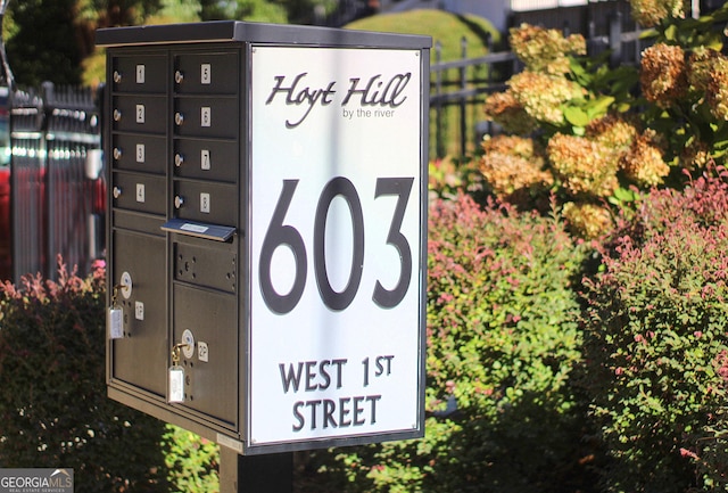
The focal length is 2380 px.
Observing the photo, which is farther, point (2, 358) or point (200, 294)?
point (2, 358)

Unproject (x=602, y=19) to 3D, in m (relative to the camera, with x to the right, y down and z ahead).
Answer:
(3.16, -3.00, 31.61)

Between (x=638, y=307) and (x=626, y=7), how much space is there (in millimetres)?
20493

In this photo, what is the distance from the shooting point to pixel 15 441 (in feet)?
36.8

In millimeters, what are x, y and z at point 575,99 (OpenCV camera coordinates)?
(1126, -783, 12727)

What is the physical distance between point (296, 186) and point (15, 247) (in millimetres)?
9583

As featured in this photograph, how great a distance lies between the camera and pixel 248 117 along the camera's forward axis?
777cm

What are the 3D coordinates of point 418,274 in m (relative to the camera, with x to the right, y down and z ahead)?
(0.19, 0.10, 8.48)

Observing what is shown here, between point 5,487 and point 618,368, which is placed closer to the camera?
point 618,368

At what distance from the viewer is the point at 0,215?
21875mm

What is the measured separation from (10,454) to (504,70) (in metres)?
22.4

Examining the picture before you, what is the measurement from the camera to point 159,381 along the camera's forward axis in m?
9.07

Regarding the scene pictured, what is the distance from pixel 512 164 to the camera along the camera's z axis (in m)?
12.3

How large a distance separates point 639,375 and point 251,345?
1.80 meters

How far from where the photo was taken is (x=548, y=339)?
10.6 meters

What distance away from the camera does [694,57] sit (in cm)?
1161

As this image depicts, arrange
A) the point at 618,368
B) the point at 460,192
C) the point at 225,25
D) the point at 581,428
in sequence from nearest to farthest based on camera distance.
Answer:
1. the point at 225,25
2. the point at 618,368
3. the point at 581,428
4. the point at 460,192

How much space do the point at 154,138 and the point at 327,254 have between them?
1195 mm

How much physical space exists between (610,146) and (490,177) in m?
0.67

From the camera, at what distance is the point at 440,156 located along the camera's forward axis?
25187 millimetres

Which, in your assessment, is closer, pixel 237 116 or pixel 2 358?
pixel 237 116

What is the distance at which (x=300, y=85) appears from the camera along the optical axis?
26.0 feet

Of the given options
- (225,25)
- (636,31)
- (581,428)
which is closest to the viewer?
(225,25)
